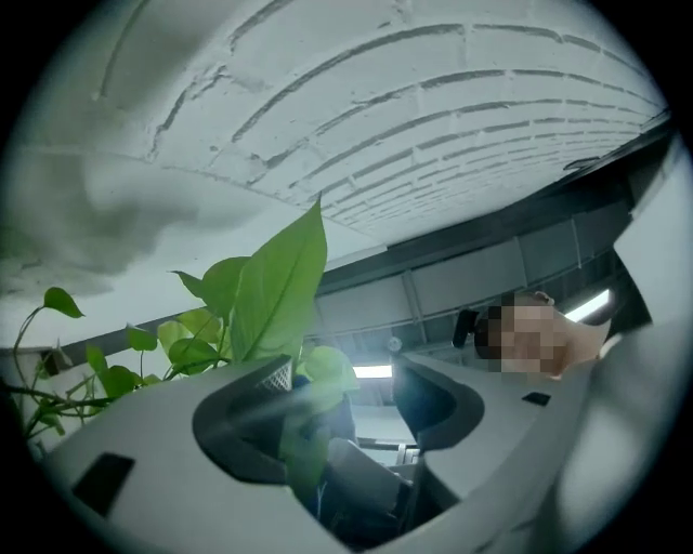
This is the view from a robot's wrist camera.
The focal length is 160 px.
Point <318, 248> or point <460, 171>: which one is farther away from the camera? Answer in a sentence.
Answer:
Between point <318, 248> and point <460, 171>, the object deeper in the scene is point <460, 171>.
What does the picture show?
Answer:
A tilted fisheye view from a gripper shows a green leafy plant by its jaws, a white brick wall, lit ceiling lights and a person with a pixelated face.
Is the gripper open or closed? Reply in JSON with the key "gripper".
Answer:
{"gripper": "open"}
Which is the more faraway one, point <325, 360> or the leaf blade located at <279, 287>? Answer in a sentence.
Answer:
Comparing the leaf blade located at <279, 287> and point <325, 360>, the more distant object is point <325, 360>.
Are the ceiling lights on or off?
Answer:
Switched on
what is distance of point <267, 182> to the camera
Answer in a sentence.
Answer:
The distance between the lens and point <267, 182> is 218 mm.
